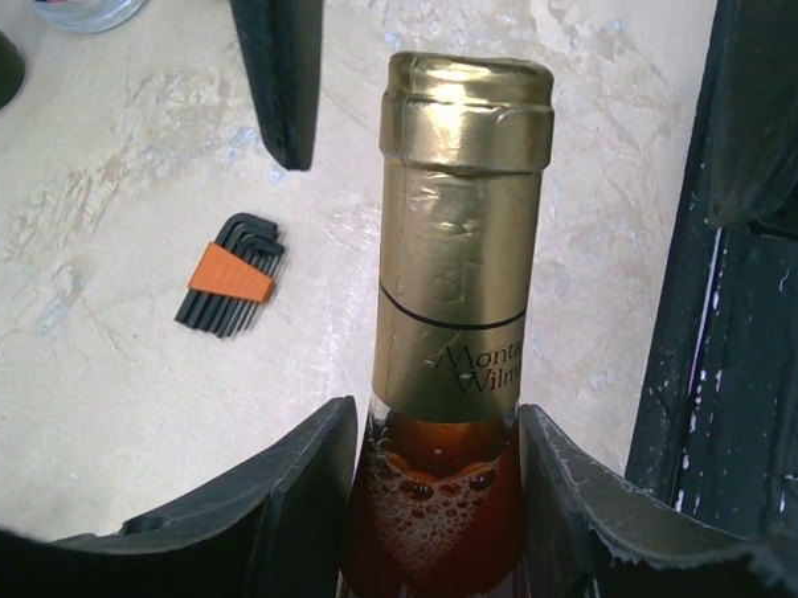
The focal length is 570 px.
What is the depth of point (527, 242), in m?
0.10
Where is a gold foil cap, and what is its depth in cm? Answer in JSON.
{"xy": [465, 105], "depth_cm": 8.5}
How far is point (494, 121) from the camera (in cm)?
8.6
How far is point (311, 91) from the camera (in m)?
0.08
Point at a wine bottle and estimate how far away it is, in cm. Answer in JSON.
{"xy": [433, 539], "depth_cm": 11.7}
